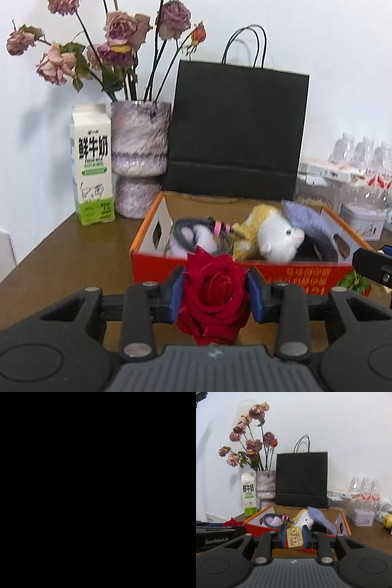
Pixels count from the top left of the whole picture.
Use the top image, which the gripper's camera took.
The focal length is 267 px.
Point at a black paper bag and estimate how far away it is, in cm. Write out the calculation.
Location: (239, 126)
Opposite edges: (169, 123), (301, 141)
Apparent size = √((301 - 169)² + (141 - 123)²) = 133 px
True size ≈ 25.3 cm
Depth = focal length · true size / apparent size = 267 · 25.3 / 133 = 50.8 cm
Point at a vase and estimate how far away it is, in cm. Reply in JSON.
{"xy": [140, 155], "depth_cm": 48.3}
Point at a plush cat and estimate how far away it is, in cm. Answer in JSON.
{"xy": [275, 237], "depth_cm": 34.6}
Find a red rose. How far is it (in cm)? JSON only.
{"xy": [214, 290], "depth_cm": 13.3}
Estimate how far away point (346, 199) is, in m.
0.593
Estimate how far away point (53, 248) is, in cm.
38.8
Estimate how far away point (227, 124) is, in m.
0.482
